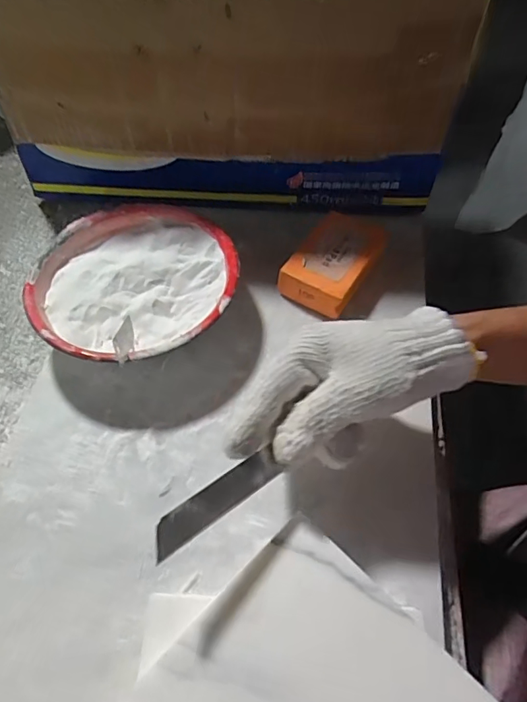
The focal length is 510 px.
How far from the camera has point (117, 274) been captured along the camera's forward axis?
0.417 meters

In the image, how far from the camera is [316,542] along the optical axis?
11.88 inches

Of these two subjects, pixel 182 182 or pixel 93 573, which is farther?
pixel 182 182

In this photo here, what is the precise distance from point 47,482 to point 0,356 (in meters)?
0.137

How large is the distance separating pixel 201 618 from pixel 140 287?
0.253 m

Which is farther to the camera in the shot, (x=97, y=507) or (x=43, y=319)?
(x=43, y=319)

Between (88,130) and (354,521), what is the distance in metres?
0.398

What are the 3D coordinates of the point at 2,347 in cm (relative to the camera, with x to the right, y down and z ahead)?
(-22.9, -0.4, 42.8)

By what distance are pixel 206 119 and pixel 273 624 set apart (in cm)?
37.8

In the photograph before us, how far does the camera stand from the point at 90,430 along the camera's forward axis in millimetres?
373

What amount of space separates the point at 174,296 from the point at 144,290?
1.03 inches

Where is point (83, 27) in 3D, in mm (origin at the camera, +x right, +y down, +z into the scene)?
(-138, -248, 366)

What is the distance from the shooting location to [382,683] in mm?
265

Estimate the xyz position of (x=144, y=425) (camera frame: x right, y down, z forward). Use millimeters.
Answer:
(-90, 55, 376)

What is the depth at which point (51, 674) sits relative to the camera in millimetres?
288

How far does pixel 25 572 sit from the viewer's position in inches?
12.49

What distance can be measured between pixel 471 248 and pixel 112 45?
4.424 feet

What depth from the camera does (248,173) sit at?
1.549ft

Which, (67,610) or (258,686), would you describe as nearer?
(258,686)

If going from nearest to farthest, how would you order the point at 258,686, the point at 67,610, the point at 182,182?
the point at 258,686
the point at 67,610
the point at 182,182

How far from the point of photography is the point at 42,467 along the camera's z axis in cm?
35.5

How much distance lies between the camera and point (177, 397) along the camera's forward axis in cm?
38.8

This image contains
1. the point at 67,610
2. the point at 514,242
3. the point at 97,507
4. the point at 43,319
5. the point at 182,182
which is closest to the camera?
the point at 67,610
